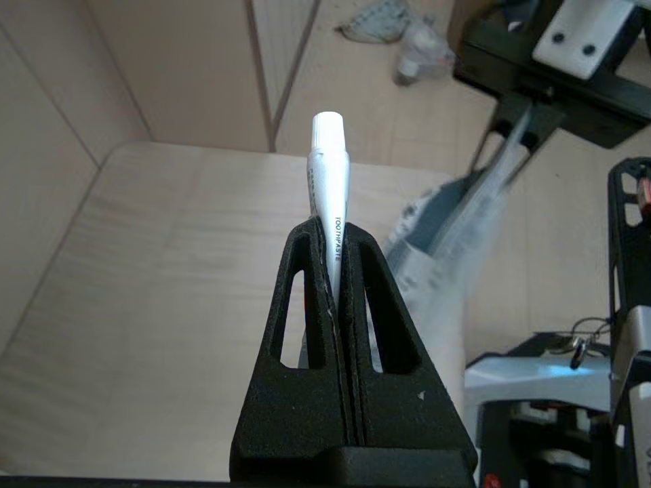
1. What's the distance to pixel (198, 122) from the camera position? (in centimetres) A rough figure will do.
Roughly 42 centimetres
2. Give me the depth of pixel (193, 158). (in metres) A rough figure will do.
Roughly 0.44 metres
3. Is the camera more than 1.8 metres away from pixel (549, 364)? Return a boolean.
False
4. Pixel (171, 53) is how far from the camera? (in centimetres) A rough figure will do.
Roughly 36 centimetres
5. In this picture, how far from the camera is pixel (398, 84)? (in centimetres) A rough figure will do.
Roughly 160 centimetres
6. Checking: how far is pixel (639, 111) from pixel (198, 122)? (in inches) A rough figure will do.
Roughly 13 inches
